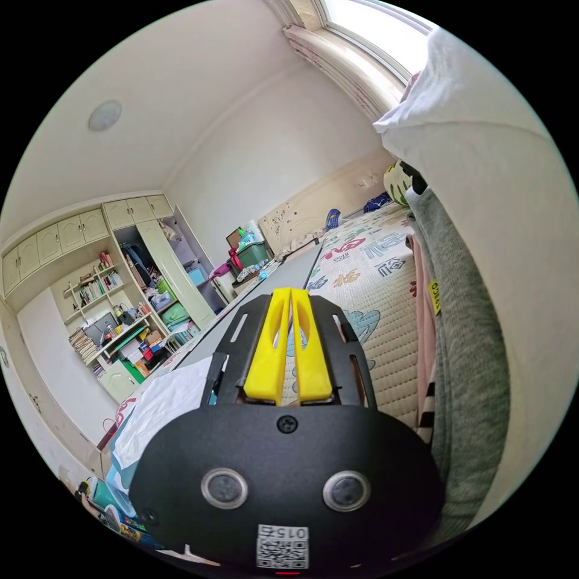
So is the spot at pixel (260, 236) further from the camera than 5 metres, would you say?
No
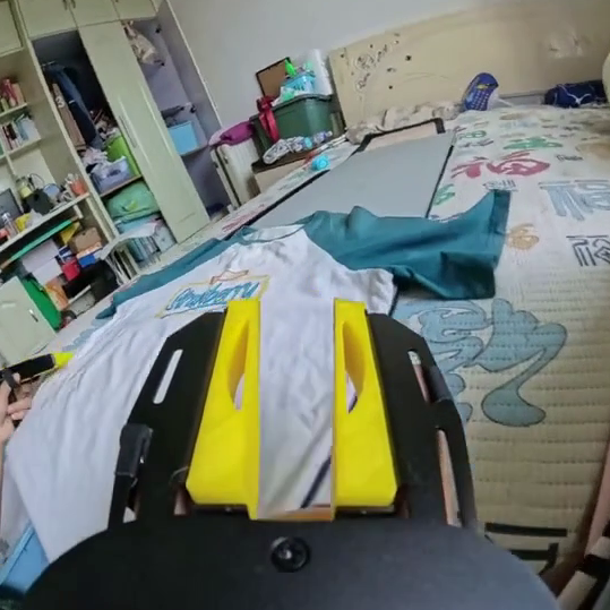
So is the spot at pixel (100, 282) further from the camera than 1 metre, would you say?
Yes
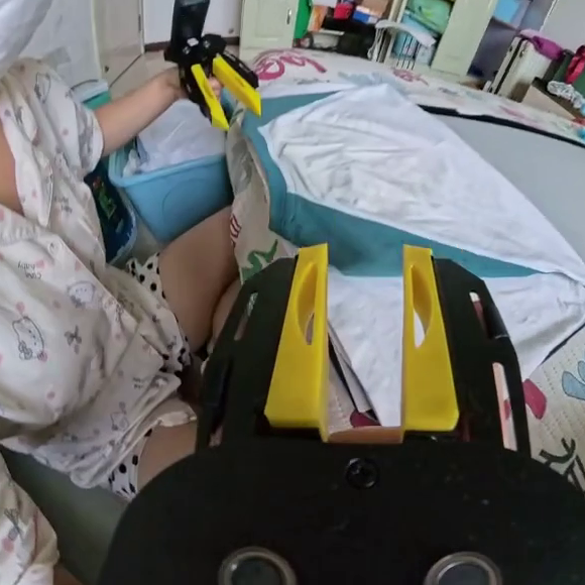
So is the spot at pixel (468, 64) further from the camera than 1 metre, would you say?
Yes
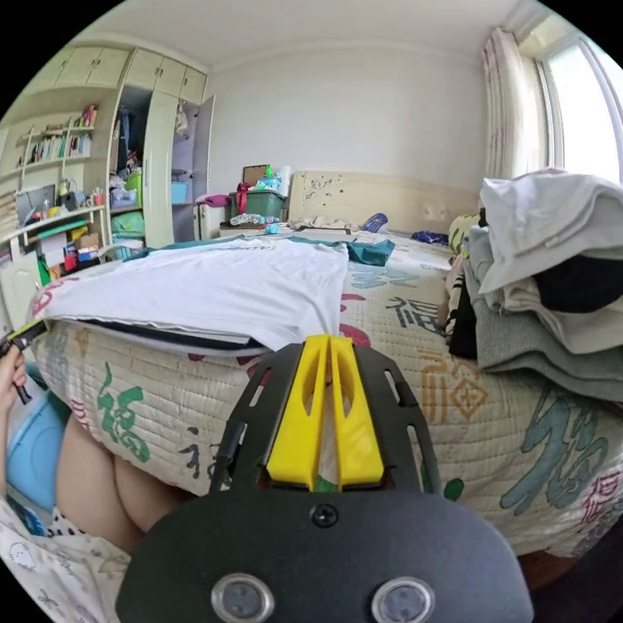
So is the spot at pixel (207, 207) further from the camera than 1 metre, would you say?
Yes
